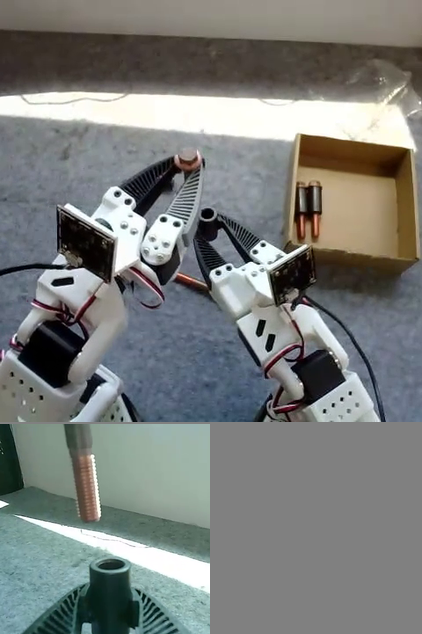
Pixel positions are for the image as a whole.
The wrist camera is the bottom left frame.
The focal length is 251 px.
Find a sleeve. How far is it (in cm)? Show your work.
Position in the image: (109, 596)
Edge pixels: (86, 601), (132, 598)
Size in the image = √((132 - 86)² + (601 - 598)²) = 46 px
True size ≈ 2.1 cm
Depth = focal length × true size / size in the image = 251 × 2.1 / 46 = 11.5 cm
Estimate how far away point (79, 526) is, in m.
0.513
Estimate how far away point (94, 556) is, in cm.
41.3
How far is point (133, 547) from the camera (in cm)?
43.5
